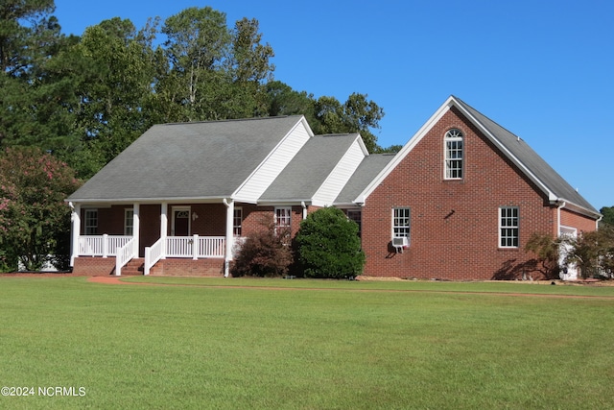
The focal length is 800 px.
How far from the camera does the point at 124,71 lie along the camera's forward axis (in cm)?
5306

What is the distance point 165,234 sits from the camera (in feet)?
112

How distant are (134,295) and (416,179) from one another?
570 inches

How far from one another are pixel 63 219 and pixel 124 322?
25714 millimetres

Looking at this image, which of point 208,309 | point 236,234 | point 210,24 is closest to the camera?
point 208,309

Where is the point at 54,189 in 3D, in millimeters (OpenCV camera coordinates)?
(-11863, -720, 37531)

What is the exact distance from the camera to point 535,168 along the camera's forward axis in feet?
103

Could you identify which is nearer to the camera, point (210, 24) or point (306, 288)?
point (306, 288)

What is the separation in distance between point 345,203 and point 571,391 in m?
26.2

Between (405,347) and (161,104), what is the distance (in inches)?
1756

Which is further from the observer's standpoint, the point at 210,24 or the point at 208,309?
the point at 210,24

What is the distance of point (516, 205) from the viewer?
29.8 metres

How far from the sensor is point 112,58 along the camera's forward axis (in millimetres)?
53000

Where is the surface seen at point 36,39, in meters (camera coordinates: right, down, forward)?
(-16.75, -10.23, 49.59)

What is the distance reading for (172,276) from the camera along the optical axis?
108 ft

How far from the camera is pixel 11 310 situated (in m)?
15.8

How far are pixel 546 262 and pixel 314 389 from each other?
72.7 feet

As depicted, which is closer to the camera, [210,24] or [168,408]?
[168,408]

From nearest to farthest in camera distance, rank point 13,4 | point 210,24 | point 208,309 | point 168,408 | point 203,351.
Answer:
point 168,408, point 203,351, point 208,309, point 13,4, point 210,24

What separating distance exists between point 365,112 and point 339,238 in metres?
35.0

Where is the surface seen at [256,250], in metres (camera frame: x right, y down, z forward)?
(-2.00, 1.79, 31.72)

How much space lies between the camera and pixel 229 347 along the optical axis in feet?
36.2

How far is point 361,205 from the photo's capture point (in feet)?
107
